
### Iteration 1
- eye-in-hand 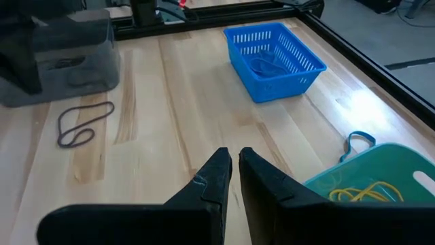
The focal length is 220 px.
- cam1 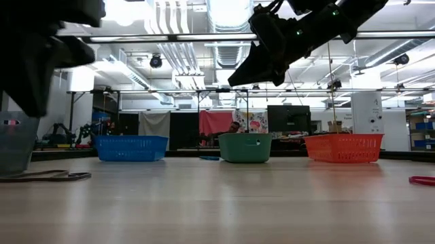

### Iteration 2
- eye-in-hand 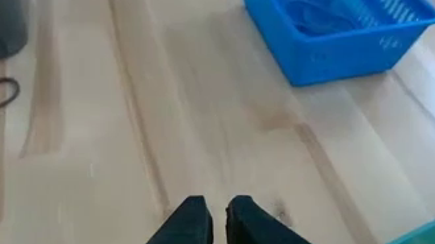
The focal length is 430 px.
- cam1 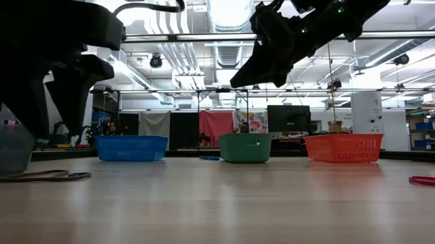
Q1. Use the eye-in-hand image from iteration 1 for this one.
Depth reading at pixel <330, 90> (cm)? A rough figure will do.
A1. 37

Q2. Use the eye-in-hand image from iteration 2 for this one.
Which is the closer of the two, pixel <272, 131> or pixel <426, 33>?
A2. pixel <272, 131>

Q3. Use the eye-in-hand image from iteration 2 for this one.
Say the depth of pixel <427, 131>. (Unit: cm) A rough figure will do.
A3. 32

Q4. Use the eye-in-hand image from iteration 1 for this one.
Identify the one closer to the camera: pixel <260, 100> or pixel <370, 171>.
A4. pixel <370, 171>

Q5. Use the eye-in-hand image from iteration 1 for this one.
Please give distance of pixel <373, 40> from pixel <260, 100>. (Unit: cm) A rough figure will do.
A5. 245

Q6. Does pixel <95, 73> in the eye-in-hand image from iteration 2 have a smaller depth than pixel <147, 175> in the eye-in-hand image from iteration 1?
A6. No.

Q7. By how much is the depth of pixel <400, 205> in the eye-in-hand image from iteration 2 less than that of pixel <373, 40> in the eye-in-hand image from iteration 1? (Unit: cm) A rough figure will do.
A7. 186

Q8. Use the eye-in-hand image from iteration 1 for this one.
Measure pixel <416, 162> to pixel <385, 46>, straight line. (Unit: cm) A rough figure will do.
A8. 242

